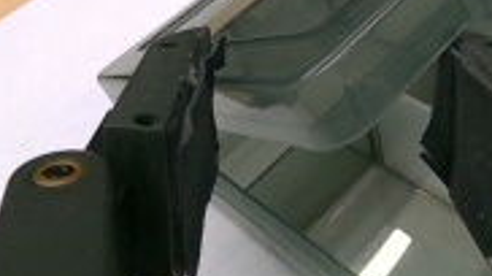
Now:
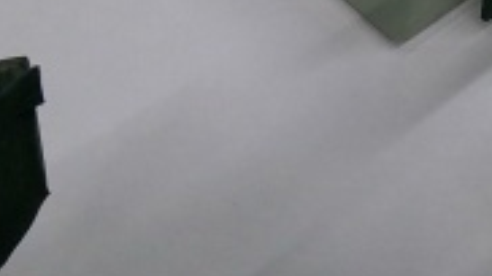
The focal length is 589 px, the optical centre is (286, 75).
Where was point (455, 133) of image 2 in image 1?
out of view
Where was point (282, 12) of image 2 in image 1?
out of view
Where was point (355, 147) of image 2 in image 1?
out of view
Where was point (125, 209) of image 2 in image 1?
out of view
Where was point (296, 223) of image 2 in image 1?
out of view
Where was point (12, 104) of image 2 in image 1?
on the gripper
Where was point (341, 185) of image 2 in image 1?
out of view
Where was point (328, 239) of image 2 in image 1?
out of view
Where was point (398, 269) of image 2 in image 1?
out of view
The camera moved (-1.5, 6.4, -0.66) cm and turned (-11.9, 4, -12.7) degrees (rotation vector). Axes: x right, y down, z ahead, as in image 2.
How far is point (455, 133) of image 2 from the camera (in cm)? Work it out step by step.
Same point in image 1: out of view, so can't triangulate
Depth ≈ 15.0 cm
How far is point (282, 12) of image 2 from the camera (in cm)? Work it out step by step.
Same point in image 1: out of view, so can't triangulate
Depth ≈ 17.5 cm
